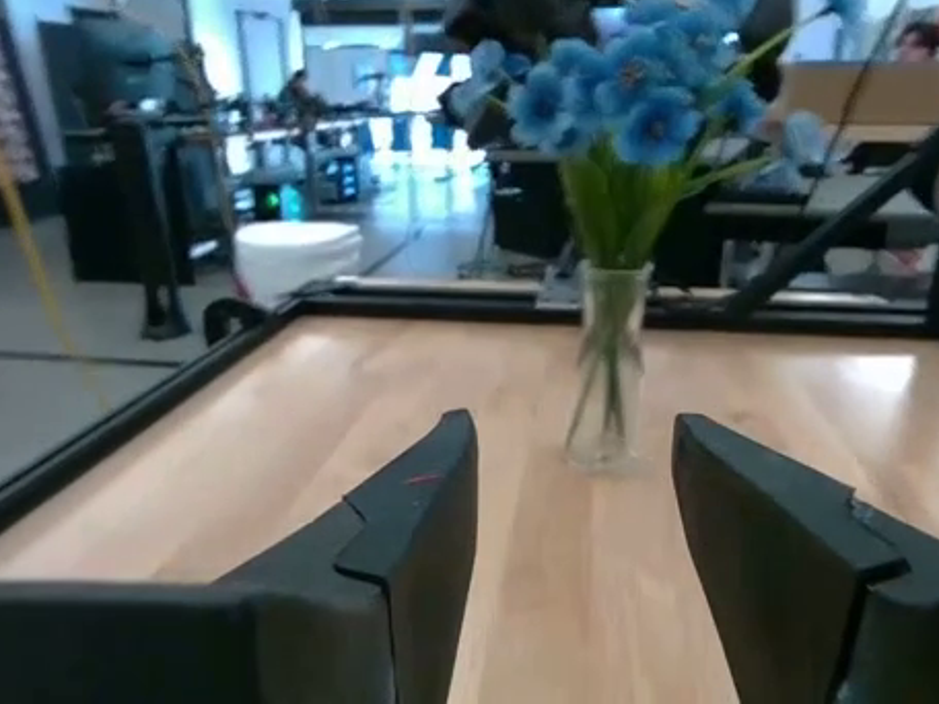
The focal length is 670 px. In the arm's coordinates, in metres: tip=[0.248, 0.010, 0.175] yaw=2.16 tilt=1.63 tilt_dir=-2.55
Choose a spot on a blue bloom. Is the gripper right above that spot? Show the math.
Blue bloom: pixel (664, 120)
Where the gripper would land: below the picture
Error right in the picture ~ 0.060 m
Error up in the picture ~ 0.237 m
Picture right, in the arm's axes = (cos(yaw), sin(yaw)) = (cos(2.16), sin(2.16)) = (-0.556, 0.831)
Picture up, in the arm's axes = (-sin(yaw), cos(yaw)) = (-0.831, -0.556)
Move = error right * picture right + error up * picture up = 0.060 * (-0.556, 0.831) + 0.237 * (-0.831, -0.556) = (-0.230, -0.082) m
Goal = tip + move = (0.248, 0.010) + (-0.230, -0.082) = (0.018, -0.072) m
Distance to move = sqrt((-0.230)**2 + (-0.082)**2) = 0.244 m
Lined up (within 0.02 m)? 0.244 >= 0.02, so no
